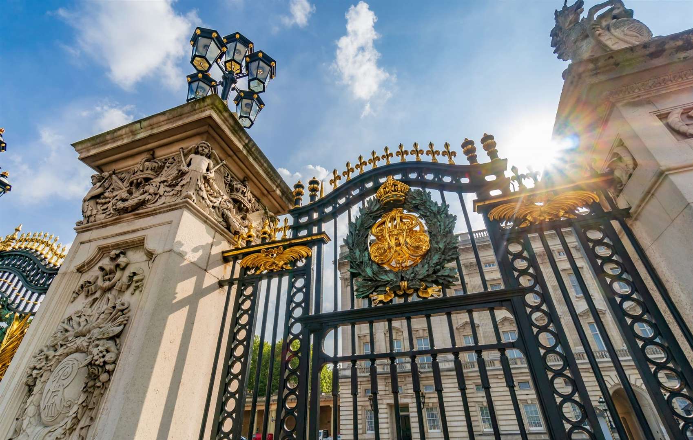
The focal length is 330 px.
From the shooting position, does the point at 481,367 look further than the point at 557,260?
No

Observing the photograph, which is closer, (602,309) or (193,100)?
(193,100)

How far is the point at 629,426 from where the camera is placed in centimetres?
1385

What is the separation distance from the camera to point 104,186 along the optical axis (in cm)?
439

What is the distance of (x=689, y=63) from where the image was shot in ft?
9.46

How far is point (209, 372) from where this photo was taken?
11.5 feet

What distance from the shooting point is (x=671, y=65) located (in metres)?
2.92

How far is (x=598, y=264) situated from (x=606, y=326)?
16.0 metres

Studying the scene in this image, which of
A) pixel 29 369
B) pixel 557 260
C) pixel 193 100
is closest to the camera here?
pixel 29 369

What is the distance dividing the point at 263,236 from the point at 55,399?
2.37 m

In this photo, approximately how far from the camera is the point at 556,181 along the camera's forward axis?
3451mm

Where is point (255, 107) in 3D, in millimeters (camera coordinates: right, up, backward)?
(-1428, 1778, -5227)

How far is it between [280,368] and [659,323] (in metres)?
3.25

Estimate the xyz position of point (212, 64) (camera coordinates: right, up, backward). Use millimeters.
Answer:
(-1999, 2318, -4938)

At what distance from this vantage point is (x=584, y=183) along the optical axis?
322cm

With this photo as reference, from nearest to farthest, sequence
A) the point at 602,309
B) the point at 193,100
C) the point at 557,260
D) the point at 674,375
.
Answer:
the point at 674,375 < the point at 193,100 < the point at 602,309 < the point at 557,260

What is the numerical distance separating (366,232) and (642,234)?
8.46ft

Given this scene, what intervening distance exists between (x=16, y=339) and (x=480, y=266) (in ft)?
25.8

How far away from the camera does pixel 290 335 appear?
348 centimetres

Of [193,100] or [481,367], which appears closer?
[481,367]

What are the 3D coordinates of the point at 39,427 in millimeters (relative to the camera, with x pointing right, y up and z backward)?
(-2622, -1777, -2834)

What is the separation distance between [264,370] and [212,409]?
1470cm

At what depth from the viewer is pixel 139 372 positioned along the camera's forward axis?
9.34 feet
